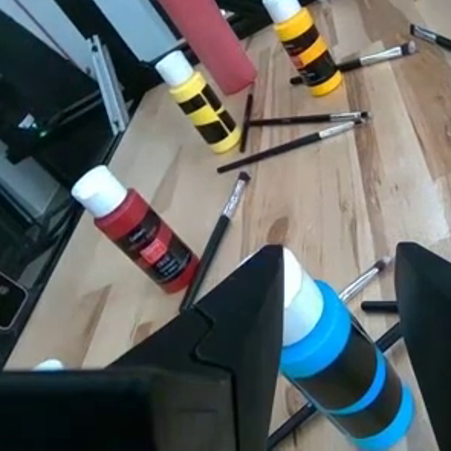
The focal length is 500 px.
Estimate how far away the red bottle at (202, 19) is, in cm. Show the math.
Physical size ~ 4.8 cm
Opposite edges: (182, 34), (218, 8)
Size in the image = sqrt((218 - 182)**2 + (34 - 8)**2) = 44 px
Distance from the camera = focal length * physical size / size in the image = 500 * 4.8 / 44 = 54.5 cm
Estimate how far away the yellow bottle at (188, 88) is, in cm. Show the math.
Physical size ~ 10.4 cm
Opposite edges: (165, 57), (233, 147)
Size in the image = sqrt((233 - 165)**2 + (147 - 57)**2) = 113 px
Distance from the camera = focal length * physical size / size in the image = 500 * 10.4 / 113 = 46.0 cm
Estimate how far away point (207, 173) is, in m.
0.467
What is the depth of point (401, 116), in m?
0.375
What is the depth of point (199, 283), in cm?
34.5
